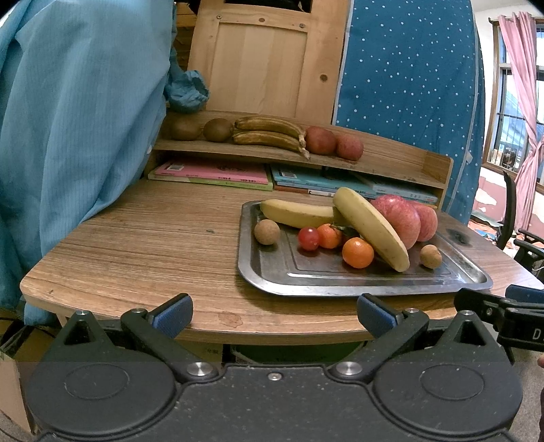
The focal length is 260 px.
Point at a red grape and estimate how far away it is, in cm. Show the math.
Position in the image: (308, 235)
Opposite edges: (307, 227), (309, 250)
Span in the image = sqrt((309 - 307)**2 + (250 - 227)**2) = 23 px
Physical span ~ 2.4 cm
Distance = focal length * physical span / span in the image = 260 * 2.4 / 23 = 27.1 cm
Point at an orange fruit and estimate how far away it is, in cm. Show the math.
Position in the image: (357, 254)
Opposite edges: (349, 265), (366, 241)
Span in the image = sqrt((366 - 349)**2 + (265 - 241)**2) = 29 px
Physical span ~ 2.8 cm
Distance = focal length * physical span / span in the image = 260 * 2.8 / 29 = 25.1 cm
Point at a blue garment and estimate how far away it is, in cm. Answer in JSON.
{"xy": [87, 71], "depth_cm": 19.3}
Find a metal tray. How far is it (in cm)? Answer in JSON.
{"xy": [282, 269], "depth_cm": 22.8}
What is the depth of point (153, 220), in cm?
27.5
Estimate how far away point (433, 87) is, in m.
0.515
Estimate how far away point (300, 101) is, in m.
0.526
